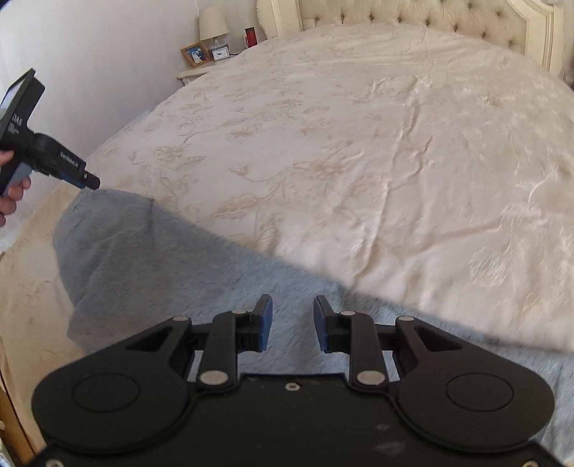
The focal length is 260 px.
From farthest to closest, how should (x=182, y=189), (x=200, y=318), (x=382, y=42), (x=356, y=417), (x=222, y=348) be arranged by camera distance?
(x=382, y=42), (x=182, y=189), (x=200, y=318), (x=222, y=348), (x=356, y=417)

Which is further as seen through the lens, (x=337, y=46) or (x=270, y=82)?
(x=337, y=46)

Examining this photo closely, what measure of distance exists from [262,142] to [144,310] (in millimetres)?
341

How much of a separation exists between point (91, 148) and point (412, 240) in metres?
1.72

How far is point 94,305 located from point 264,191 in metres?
0.29

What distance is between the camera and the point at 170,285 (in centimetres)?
29.0

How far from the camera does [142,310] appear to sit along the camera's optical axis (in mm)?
271

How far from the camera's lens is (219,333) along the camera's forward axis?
7.6cm

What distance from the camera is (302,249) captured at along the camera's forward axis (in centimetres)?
29.4

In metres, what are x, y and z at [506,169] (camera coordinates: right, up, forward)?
(0.353, 0.110, 0.327)

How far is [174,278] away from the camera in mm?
295

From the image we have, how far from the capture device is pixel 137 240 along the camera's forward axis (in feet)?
1.12

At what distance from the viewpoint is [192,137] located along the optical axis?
0.53 meters

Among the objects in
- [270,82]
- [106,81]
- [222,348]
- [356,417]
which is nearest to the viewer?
[356,417]

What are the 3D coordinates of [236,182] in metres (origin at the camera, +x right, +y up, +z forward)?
(-0.085, 0.079, 0.385)

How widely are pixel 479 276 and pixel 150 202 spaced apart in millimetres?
473

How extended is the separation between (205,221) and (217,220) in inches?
0.71

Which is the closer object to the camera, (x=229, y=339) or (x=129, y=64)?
(x=229, y=339)

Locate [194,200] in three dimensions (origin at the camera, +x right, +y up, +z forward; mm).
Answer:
(-148, 53, 373)

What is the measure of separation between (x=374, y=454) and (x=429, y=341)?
0.164ft

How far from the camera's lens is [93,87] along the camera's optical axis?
1.04 meters

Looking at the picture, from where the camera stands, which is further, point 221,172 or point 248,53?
point 248,53

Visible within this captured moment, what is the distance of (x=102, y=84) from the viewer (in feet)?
3.55
